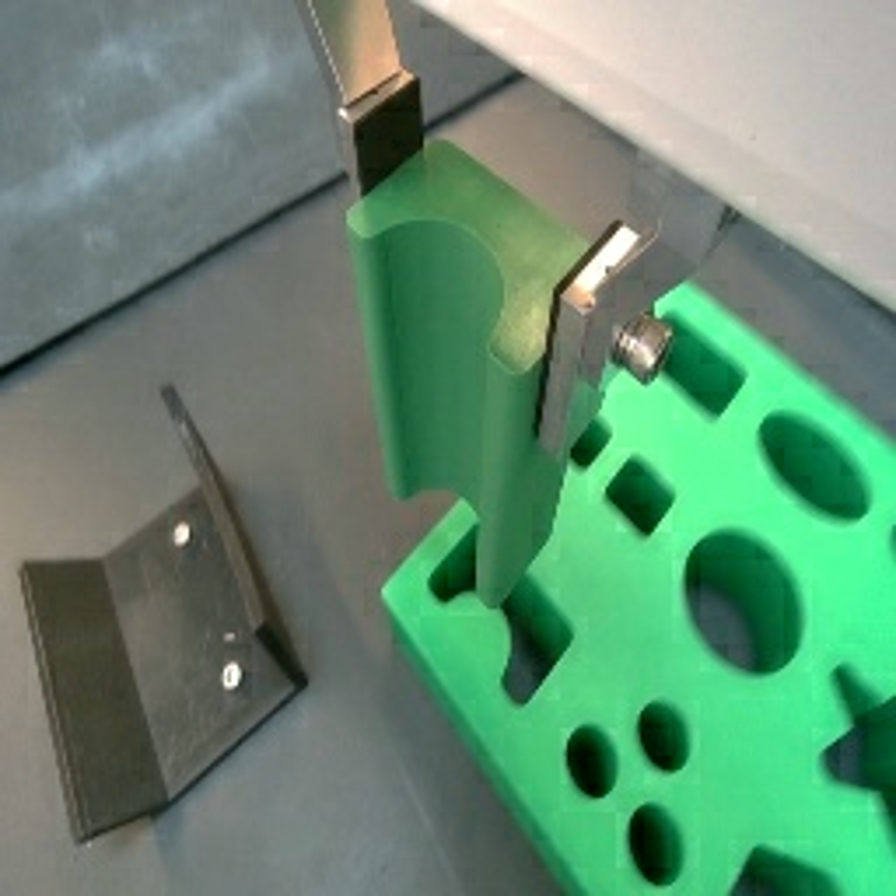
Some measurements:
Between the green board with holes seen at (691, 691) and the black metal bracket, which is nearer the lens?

The green board with holes

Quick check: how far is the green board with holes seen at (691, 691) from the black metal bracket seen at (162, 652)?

Approximately 27.0cm

